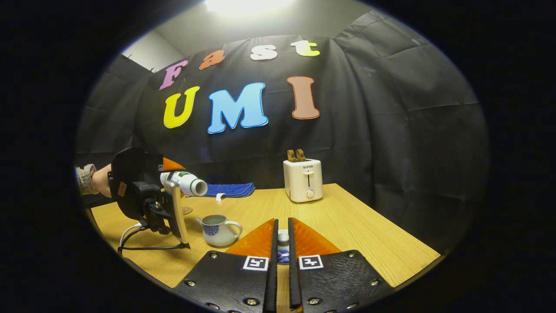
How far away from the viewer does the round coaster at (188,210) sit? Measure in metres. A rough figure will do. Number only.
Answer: 0.40
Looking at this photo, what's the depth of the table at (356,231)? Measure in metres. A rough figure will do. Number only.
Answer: 0.23
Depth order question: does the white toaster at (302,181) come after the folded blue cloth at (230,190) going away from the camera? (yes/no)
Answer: No.
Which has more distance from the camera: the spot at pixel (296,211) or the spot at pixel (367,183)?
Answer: spot at pixel (367,183)
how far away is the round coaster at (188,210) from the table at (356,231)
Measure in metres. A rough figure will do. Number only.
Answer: 0.54
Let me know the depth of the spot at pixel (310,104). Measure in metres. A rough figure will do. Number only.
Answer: 0.72
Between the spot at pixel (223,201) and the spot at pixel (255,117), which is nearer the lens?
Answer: spot at pixel (223,201)
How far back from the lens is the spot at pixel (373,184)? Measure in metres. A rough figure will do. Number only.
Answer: 0.55
